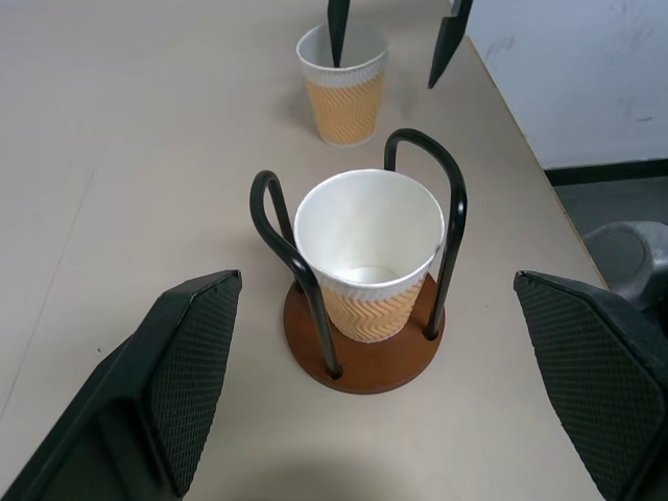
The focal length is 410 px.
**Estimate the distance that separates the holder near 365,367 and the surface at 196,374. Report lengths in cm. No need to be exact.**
Just about 18 cm.

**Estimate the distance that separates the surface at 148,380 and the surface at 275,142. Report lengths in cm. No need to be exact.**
Just about 35 cm.

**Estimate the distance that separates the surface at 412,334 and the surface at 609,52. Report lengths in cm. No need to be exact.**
Just about 90 cm.

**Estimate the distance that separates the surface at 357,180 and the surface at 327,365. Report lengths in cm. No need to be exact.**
Just about 11 cm.

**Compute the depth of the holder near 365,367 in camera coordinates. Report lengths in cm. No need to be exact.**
It's about 25 cm away.

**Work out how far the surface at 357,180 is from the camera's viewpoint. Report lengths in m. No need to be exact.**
Depth: 0.22 m.

